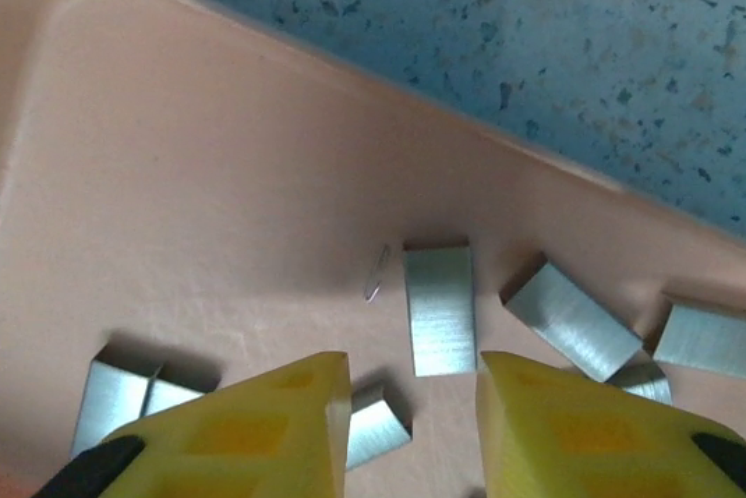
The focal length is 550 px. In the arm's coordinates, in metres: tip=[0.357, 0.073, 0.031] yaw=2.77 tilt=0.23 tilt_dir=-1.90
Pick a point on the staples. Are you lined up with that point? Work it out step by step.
Staples: at (438, 311)
Where the gripper would land: (413, 336)
Error right in the picture ≈ 0.005 m
Error up in the picture ≈ 0.005 m
Picture right, in the arm's axes = (cos(yaw), sin(yaw)) = (cos(2.77), sin(2.77)) = (-0.932, 0.363)
Picture up, in the arm's axes = (-sin(yaw), cos(yaw)) = (-0.363, -0.932)
Move = error right · picture right + error up · picture up = 0.005 · (-0.932, 0.363) + 0.005 · (-0.363, -0.932) = (-0.006, -0.003) m
Target = tip + move = (0.357, 0.073) + (-0.006, -0.003) = (0.351, 0.070) m
Distance to move = √((-0.006)² + (-0.003)²) = 0.007 m
Lined up (within 0.02 m)? 0.007 < 0.02, so yes
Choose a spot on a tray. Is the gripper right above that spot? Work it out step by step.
Tray: at (165, 184)
Where the gripper would land: (413, 336)
Error right in the picture ≈ -0.047 m
Error up in the picture ≈ 0.030 m
Picture right, in the arm's axes = (cos(yaw), sin(yaw)) = (cos(2.77), sin(2.77)) = (-0.932, 0.363)
Picture up, in the arm's axes = (-sin(yaw), cos(yaw)) = (-0.363, -0.932)
Move = error right · picture right + error up · picture up = -0.047 · (-0.932, 0.363) + 0.030 · (-0.363, -0.932) = (0.033, -0.045) m
Target = tip + move = (0.357, 0.073) + (0.033, -0.045) = (0.390, 0.028) m
Distance to move = √(0.033² + (-0.045)²) = 0.056 m
Lined up (within 0.02 m)? 0.056 ≥ 0.02, so no
